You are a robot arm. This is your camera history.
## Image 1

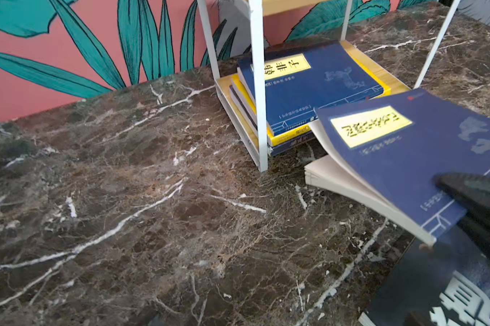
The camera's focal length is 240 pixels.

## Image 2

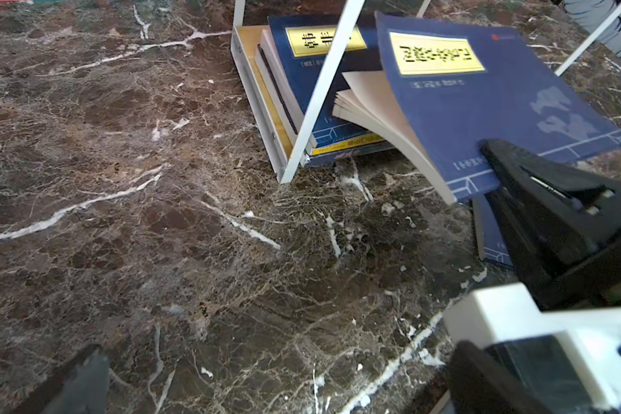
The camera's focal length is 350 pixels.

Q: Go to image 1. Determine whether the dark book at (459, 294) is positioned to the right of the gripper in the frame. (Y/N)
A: Y
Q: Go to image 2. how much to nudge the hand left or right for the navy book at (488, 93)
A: 16 cm to the right or so.
